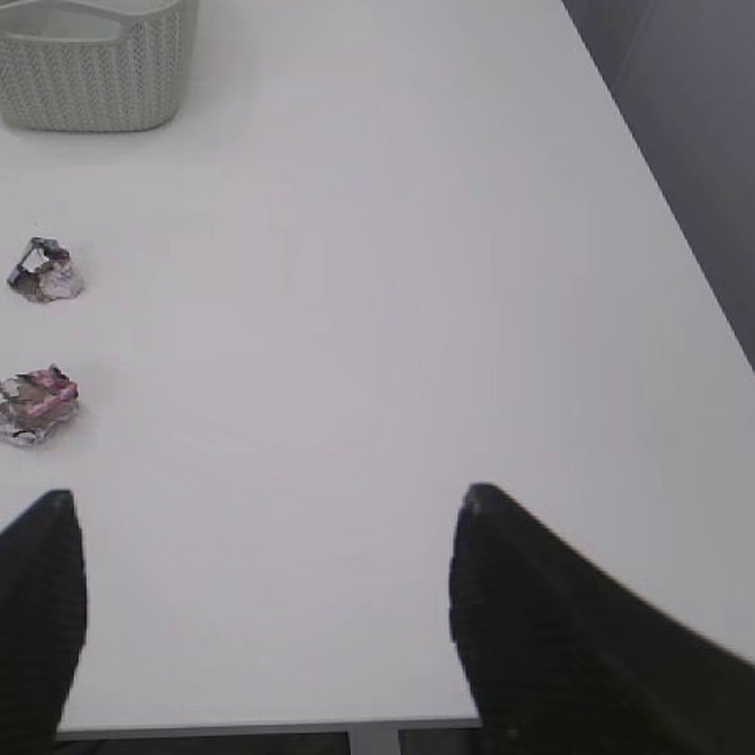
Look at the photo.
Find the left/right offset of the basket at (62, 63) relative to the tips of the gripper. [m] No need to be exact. Left: 0.12 m.
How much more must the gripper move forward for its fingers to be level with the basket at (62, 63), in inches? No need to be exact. ~16 in.
